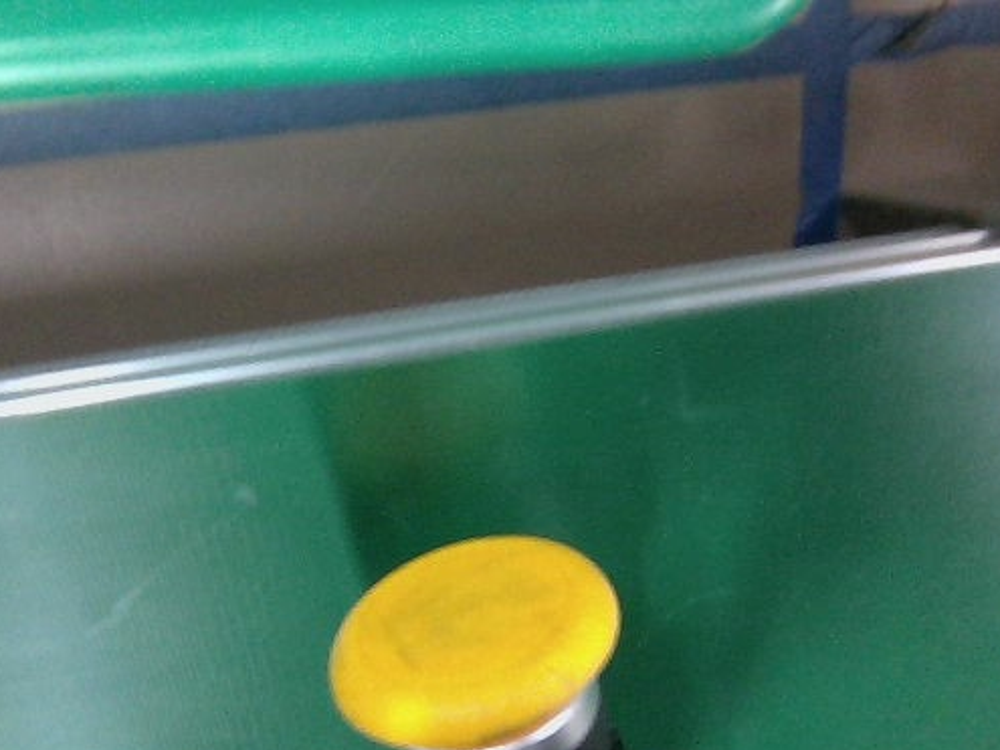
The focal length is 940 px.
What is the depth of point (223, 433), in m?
0.163
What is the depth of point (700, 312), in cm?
16.1
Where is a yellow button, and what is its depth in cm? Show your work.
Location: (475, 641)
Endpoints: (332, 679), (616, 608)
Span in the image = √((616 - 332)² + (679 - 608)²) = 293 px
Physical span ≈ 4.3 cm
Distance from the camera = focal length · physical span / span in the image = 940 · 4.3 / 293 = 13.8 cm
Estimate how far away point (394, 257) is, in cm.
21.2
